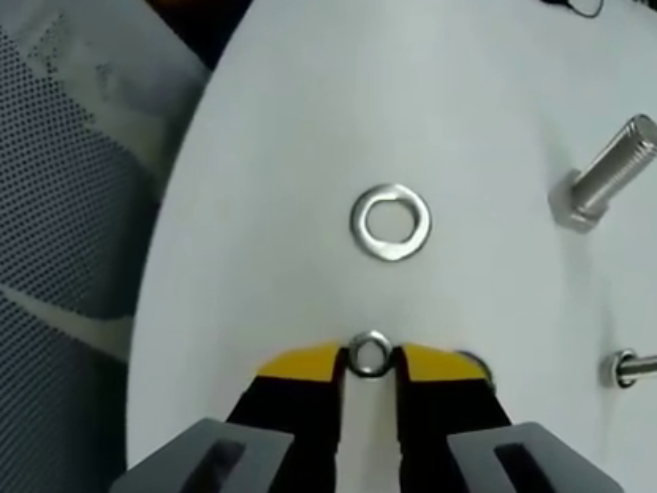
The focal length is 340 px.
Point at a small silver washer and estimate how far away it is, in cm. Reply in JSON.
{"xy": [385, 249], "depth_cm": 14.3}
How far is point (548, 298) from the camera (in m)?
0.131
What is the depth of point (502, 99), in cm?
18.7
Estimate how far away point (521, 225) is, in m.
0.148
